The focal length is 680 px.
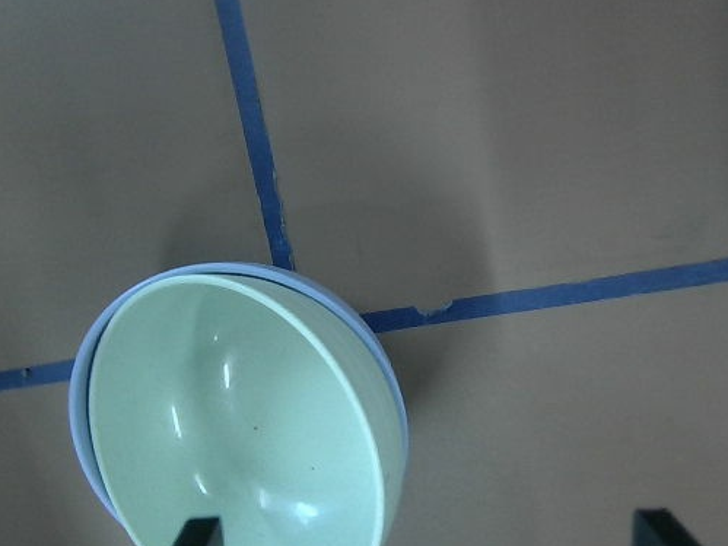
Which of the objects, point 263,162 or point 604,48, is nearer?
point 604,48

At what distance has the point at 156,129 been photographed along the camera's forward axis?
0.304 metres

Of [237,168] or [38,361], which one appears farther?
[38,361]

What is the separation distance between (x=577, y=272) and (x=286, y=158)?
0.138m

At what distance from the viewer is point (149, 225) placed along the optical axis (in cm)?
31.5

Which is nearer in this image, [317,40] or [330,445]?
[317,40]

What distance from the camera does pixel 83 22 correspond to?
0.296m

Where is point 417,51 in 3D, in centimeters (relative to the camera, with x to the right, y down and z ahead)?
(2.2, -9.2, 28.3)

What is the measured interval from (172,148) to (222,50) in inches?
1.90

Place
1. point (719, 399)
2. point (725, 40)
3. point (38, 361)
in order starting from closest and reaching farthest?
point (725, 40)
point (719, 399)
point (38, 361)

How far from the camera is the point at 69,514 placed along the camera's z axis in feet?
1.175

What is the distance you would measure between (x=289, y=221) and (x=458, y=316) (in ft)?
0.289

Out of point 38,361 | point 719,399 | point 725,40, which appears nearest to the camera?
point 725,40

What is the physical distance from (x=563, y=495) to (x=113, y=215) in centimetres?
25.2

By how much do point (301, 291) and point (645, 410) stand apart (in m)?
0.168

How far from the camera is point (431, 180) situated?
0.295 meters

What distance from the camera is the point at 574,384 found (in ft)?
1.019

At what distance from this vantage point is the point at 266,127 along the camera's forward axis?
298 millimetres

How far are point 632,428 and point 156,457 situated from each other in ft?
0.711

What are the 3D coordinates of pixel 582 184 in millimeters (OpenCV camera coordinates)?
(93, -38, 288)

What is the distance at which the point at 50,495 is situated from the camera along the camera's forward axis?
0.357m

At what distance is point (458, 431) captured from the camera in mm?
323

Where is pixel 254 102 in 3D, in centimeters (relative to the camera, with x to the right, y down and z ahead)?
(-4.7, -7.4, 29.6)
